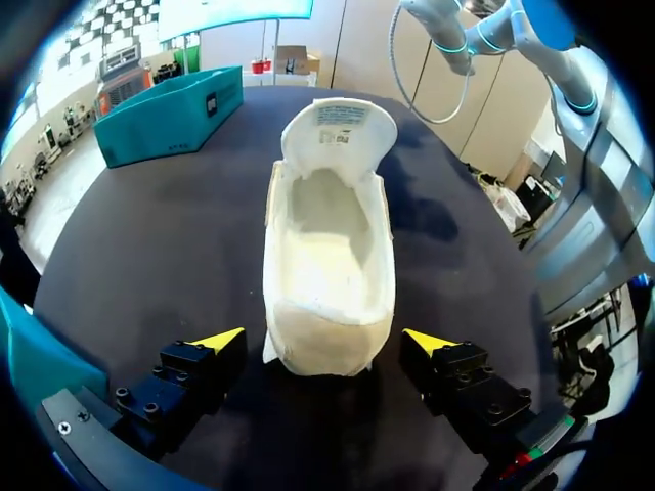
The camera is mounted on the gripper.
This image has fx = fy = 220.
- The spot at pixel (462, 190) vs the spot at pixel (241, 297): is the first one nearer the camera?
- No
- which is deeper the spot at pixel (245, 128) or the spot at pixel (262, 383)
Tell me briefly.
- The spot at pixel (245, 128), I'd say.
- How far does the camera sit from the spot at pixel (242, 135)? Tell me briefly.
- The depth is 0.395 m.
- Along the viewing direction, how far away is the spot at pixel (192, 272)? Tell me briefly.
- Looks like 0.205 m.
- Can you tell how far the spot at pixel (501, 264) is from the camera? Tell me briefly.
- About 0.274 m.
- How far is the spot at pixel (241, 297) located from the spot at pixel (262, 383)? Tell me briefly.
- Estimated: 0.086 m.
- How far is it from the spot at pixel (192, 272) over to the spot at pixel (501, 264)? Tell me briefly.
- That's roughly 0.447 m.
